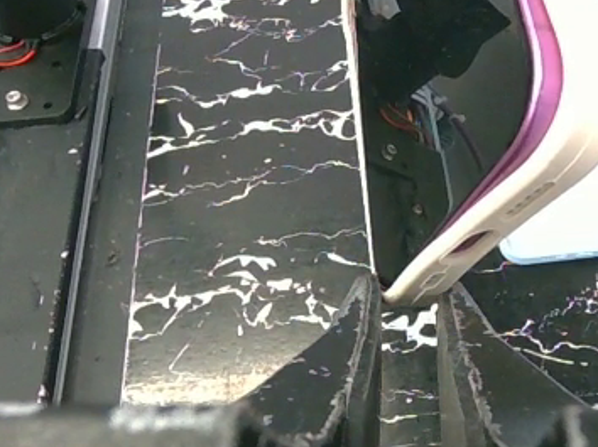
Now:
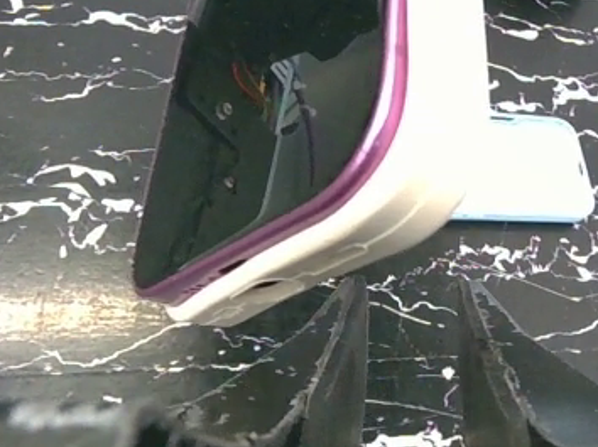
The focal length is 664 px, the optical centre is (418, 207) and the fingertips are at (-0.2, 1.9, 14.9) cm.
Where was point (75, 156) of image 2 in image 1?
[242, 247]
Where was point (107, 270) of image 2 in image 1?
[276, 342]
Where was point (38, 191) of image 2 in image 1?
[217, 281]
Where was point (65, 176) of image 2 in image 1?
[236, 266]
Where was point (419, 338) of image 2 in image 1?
[564, 377]
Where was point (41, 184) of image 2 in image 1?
[219, 275]
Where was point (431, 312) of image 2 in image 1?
[573, 352]
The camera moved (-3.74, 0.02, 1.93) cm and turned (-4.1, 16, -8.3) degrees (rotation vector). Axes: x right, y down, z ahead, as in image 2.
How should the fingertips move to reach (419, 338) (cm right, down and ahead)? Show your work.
In image 1: (564, 377)
Lens distortion: small
Corrected for the turn = (564, 377) rotated by (4.1, -16, 8.3) degrees = (354, 330)
Disparity in x = 354 - 419 = -65 px
Pixels from centre = 354 - 418 = -64 px
Depth = (focal length × move right - pixels from centre × move ahead) / disparity = (664 × (-3.74) - (-64) × 1.93) / (-65) = (-2483.36 - (-123.52)) / (-65) = -2359.84 / (-65) = 36.3 cm
Right of the camera = (x - centre x) × depth / focal length = (419 - 418) × 36.3 / 664 = 0.1 cm
Down from the camera = (y - centre y) × depth / focal length = (338 - 207) × 36.3 / 664 = 7.2 cm
Offset = (right, down, depth) - fingertips = (0.1, 7.2, 36.3) - (-0.2, 1.9, 14.9) = (0.3, 5.3, 21.4) cm
Is that point where the fingertips would close? no
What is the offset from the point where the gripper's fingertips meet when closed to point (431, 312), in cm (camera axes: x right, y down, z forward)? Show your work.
In image 1: (573, 352)
Lens distortion: small
Corrected for the turn = (573, 352) rotated by (4.1, -16, 8.3) degrees = (366, 307)
Disparity in x = 366 - 431 = -65 px
Pixels from centre = 366 - 418 = -52 px
Depth = (focal length × move right - pixels from centre × move ahead) / disparity = (664 × (-3.74) - (-52) × 1.93) / (-65) = (-2483.36 - (-100.36)) / (-65) = -2383 / (-65) = 36.7 cm
Right of the camera = (x - centre x) × depth / focal length = (431 - 418) × 36.7 / 664 = 0.7 cm
Down from the camera = (y - centre y) × depth / focal length = (312 - 207) × 36.7 / 664 = 5.8 cm
Offset = (right, down, depth) - fingertips = (0.7, 5.8, 36.7) - (-0.2, 1.9, 14.9) = (0.9, 3.9, 21.8) cm
Is that point where the fingertips would close? no
